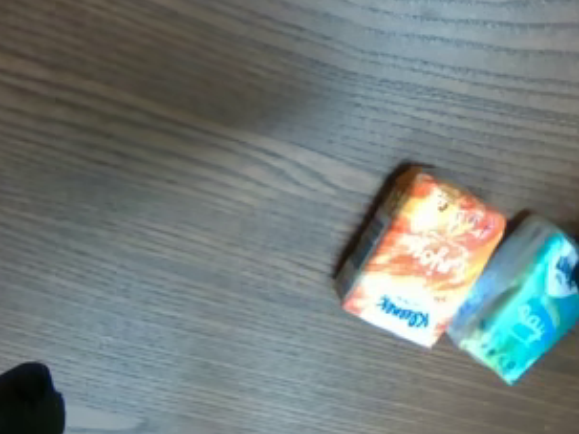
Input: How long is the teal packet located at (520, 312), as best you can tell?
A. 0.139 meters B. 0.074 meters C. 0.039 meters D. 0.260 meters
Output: B
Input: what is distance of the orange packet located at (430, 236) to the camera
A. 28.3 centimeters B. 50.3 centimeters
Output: A
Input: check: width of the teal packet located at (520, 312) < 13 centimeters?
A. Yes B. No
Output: A
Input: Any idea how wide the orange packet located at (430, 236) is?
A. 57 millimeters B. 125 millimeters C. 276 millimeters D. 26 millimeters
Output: A
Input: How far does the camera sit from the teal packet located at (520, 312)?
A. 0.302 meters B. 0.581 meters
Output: A
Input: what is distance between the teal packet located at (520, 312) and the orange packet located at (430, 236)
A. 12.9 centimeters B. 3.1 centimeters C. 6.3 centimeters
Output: C
